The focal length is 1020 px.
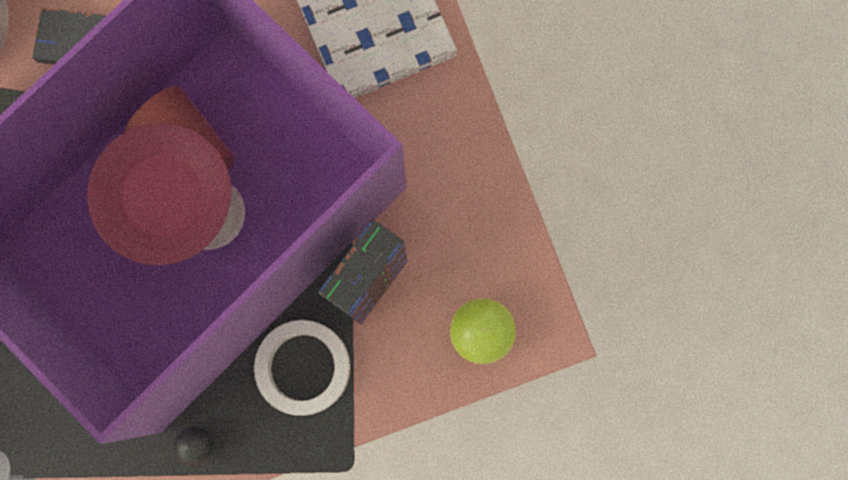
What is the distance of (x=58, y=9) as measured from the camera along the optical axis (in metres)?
1.215

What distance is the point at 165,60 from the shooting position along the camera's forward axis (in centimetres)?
116.6

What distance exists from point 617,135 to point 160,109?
1.083 metres

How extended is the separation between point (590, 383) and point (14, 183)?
45.08 inches

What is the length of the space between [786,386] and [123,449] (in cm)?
125.9

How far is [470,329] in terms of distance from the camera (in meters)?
1.114

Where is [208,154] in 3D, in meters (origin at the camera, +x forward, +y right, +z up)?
(1.099, -0.233, 0.092)

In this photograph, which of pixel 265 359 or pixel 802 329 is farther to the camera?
pixel 802 329

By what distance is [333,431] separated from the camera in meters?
1.164

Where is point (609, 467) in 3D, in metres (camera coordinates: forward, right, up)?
(1.879, 0.343, -0.420)

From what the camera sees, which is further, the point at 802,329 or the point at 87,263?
the point at 802,329

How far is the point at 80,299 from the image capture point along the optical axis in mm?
1183

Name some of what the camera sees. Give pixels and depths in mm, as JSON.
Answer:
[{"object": "plate", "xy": [159, 194], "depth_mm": 1104}]

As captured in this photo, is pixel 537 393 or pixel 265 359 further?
pixel 537 393

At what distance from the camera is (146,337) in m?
1.176

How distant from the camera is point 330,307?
46.60 inches

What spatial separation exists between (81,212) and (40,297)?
109mm

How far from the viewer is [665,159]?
6.426 ft
